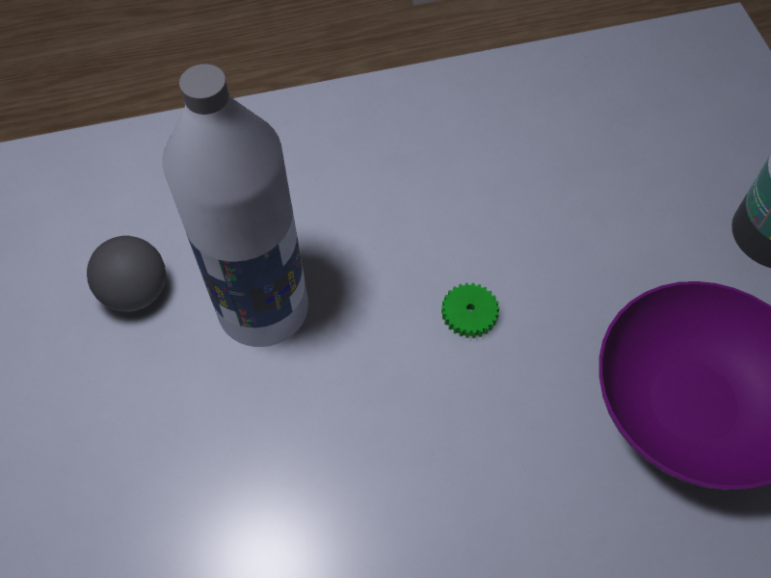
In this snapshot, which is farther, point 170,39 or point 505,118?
point 170,39

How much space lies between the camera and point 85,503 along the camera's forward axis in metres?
0.75

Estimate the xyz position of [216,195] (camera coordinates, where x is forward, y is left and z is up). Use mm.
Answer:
(619, 119, 66)

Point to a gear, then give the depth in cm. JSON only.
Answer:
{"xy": [465, 317], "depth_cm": 82.7}

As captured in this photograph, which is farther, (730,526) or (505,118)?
(505,118)

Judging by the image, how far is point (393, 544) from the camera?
0.73 metres

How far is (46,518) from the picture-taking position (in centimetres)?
74.7

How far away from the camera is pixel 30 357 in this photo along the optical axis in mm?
821

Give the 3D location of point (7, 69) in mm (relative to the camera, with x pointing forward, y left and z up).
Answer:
(1886, 813, 471)

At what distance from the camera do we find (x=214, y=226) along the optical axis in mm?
649

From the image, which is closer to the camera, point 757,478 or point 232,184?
point 232,184

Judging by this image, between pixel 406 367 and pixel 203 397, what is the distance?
18.7 centimetres

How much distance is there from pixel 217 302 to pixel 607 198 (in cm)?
41.4

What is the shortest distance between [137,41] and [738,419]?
1.57 metres

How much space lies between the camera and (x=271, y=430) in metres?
0.79

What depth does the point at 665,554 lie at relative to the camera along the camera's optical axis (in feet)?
2.39

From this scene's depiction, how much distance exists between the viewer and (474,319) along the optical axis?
2.708 ft

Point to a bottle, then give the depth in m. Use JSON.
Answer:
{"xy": [236, 211], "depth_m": 0.633}

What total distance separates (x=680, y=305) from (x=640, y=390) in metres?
0.09
